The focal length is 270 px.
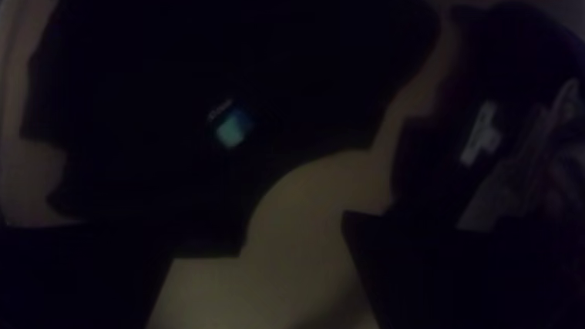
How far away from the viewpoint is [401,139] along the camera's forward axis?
0.783 ft

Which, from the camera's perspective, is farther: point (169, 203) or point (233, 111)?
point (169, 203)

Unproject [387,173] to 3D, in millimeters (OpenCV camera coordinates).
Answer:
(91, 10, 243)

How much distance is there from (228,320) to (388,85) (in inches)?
12.44

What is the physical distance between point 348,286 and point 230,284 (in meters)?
0.129

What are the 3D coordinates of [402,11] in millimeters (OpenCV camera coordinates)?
(118, -154, 222)

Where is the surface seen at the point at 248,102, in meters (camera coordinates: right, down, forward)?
(-0.036, -0.052, 0.216)

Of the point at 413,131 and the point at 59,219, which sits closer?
the point at 413,131

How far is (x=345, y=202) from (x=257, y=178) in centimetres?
8.8

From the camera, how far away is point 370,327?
264 millimetres

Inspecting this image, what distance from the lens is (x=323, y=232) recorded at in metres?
0.255

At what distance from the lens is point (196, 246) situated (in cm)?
26.5

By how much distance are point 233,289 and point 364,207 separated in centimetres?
16.9

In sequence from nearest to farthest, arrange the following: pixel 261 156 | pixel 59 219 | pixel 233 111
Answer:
pixel 233 111 < pixel 261 156 < pixel 59 219

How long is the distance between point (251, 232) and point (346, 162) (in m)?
0.116

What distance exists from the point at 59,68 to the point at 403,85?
388 mm

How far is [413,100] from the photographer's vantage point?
0.234m

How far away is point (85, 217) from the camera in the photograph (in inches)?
8.64

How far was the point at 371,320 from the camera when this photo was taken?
0.863ft

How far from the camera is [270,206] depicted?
0.256 metres

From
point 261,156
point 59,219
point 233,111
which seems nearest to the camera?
point 233,111

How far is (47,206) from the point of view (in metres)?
0.286
